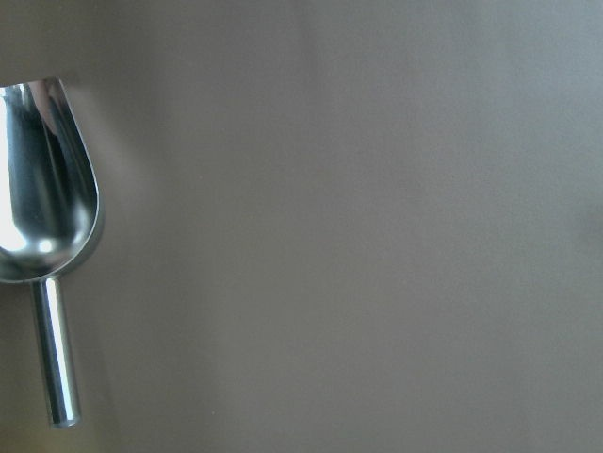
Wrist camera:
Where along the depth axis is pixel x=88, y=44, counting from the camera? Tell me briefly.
Along the camera's viewing axis, pixel x=88, y=44 is 12.6 inches out.

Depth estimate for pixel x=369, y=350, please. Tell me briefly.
The distance from the camera to pixel x=369, y=350 is 13.2 inches.

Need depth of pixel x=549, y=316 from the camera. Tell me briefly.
The estimated depth of pixel x=549, y=316 from the camera is 13.3 inches.

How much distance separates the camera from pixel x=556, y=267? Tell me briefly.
The estimated depth of pixel x=556, y=267 from the camera is 13.2 inches.

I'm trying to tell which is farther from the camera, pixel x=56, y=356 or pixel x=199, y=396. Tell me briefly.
From the camera's viewpoint, the farther of pixel x=56, y=356 and pixel x=199, y=396 is pixel x=199, y=396.

